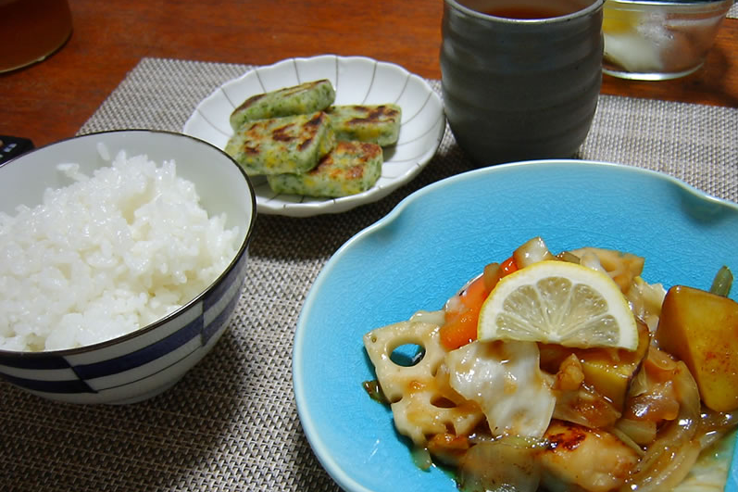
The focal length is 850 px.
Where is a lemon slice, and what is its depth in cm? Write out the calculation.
Position in the image: (559, 309)
Opposite edges: (483, 303), (631, 314)
Size in pixels = √((631 - 483)² + (314 - 303)²) = 148 px
Physical size ≈ 5.2 cm
Depth = focal length × physical size / size in pixels = 850 × 5.2 / 148 = 29.9 cm
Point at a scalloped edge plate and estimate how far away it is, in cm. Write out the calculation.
Position in the image: (347, 92)
Opposite edges: (190, 118), (444, 123)
Size in pixels = √((444 - 190)² + (123 - 118)²) = 254 px
Physical size ≈ 13.8 cm
Depth = focal length × physical size / size in pixels = 850 × 13.8 / 254 = 46.2 cm
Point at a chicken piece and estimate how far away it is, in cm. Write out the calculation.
Position in the image: (584, 461)
Opposite edges: (541, 454), (631, 469)
Size in pixels = √((631 - 541)² + (469 - 454)²) = 91 px
Physical size ≈ 3.0 cm
Depth = focal length × physical size / size in pixels = 850 × 3.0 / 91 = 28.0 cm
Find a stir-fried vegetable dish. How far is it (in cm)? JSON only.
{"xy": [575, 384], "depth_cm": 28.8}
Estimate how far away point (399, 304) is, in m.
0.350
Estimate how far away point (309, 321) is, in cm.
32.3
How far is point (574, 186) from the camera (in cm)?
37.1
